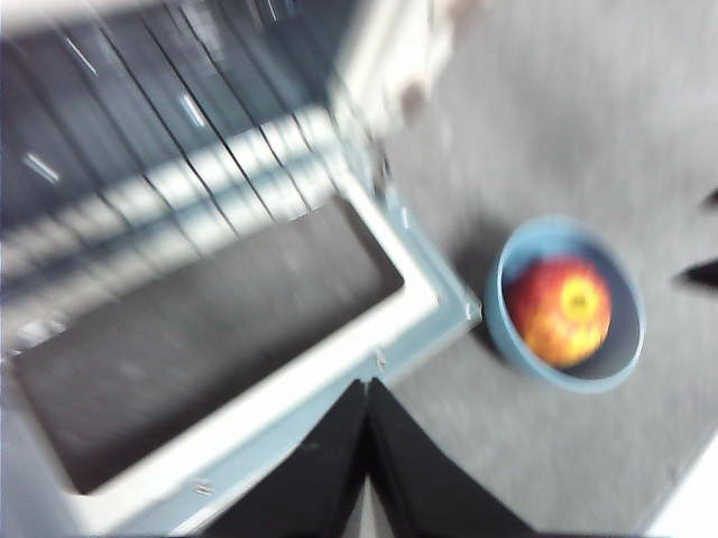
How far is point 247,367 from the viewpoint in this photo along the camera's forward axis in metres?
0.337

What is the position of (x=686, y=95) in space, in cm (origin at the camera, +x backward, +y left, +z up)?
(-60.6, -37.7, 20.6)

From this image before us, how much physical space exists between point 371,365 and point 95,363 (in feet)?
0.548

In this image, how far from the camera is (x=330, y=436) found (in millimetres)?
92

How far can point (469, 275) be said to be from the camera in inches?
16.55

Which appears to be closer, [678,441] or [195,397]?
[195,397]

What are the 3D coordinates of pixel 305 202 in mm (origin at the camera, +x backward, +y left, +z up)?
(-395, 48, 52)

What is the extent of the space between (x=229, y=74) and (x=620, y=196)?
1.263 ft

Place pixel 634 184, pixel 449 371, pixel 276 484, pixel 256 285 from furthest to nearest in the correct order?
1. pixel 634 184
2. pixel 449 371
3. pixel 256 285
4. pixel 276 484

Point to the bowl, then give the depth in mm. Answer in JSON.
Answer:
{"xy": [622, 359], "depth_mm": 371}

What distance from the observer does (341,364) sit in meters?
0.315

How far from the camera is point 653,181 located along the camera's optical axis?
53.4 centimetres

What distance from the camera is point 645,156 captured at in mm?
544

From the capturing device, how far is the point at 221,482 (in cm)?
27.0

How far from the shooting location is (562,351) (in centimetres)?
36.0

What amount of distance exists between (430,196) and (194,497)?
28.8cm

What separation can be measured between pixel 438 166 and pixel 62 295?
30.5 centimetres

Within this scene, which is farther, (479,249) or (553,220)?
(553,220)
